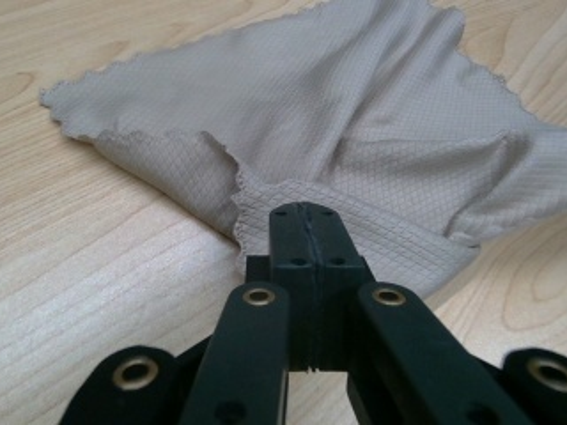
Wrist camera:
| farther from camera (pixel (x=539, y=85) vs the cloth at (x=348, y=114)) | pixel (x=539, y=85) |
